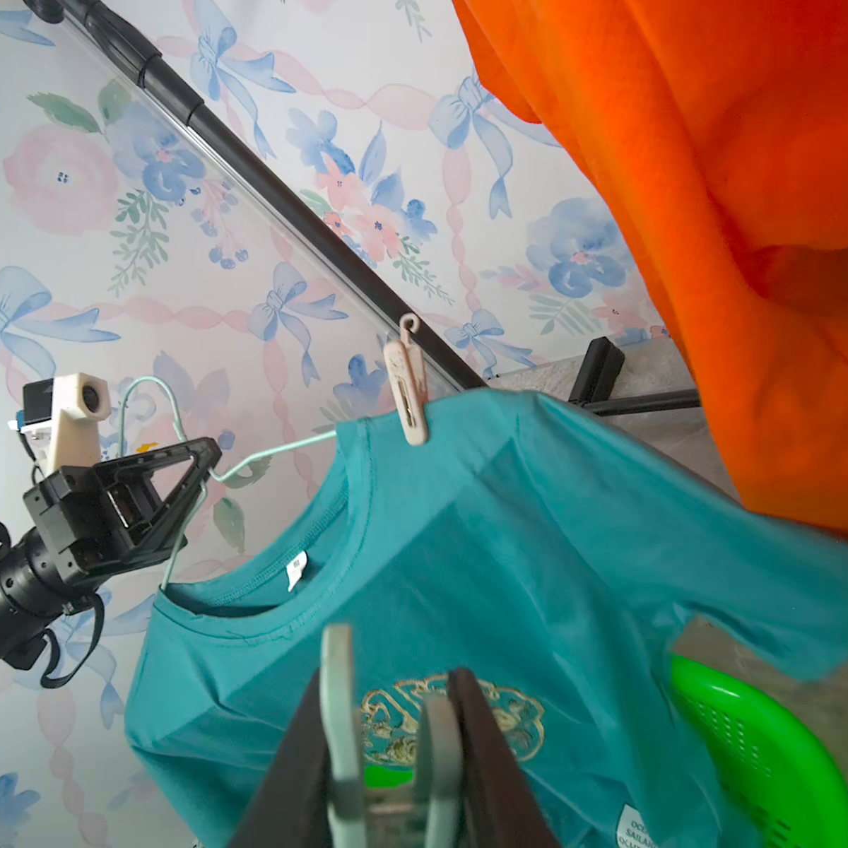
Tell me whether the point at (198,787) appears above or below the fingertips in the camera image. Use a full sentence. In the camera image, the point at (198,787) is below the fingertips.
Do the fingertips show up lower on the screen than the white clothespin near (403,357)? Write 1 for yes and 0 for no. 1.
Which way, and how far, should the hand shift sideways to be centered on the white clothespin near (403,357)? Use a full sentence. Seen from the wrist camera, the white clothespin near (403,357) is offset from the fingertips by 3 mm left.
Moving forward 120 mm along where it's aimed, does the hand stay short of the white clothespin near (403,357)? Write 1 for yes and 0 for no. 1
